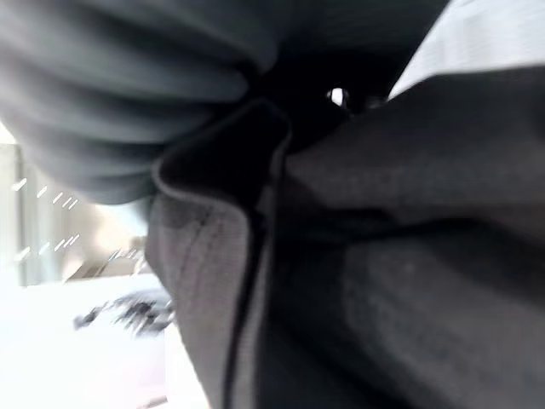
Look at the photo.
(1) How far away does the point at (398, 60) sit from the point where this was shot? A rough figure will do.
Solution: approx. 95 millimeters
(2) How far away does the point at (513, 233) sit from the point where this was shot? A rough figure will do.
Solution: approx. 50 millimeters
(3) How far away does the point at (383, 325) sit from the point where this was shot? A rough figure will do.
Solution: approx. 53 millimeters
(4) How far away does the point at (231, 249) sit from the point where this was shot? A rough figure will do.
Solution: approx. 55 millimeters
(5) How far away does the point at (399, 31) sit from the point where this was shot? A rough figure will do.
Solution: approx. 79 millimeters
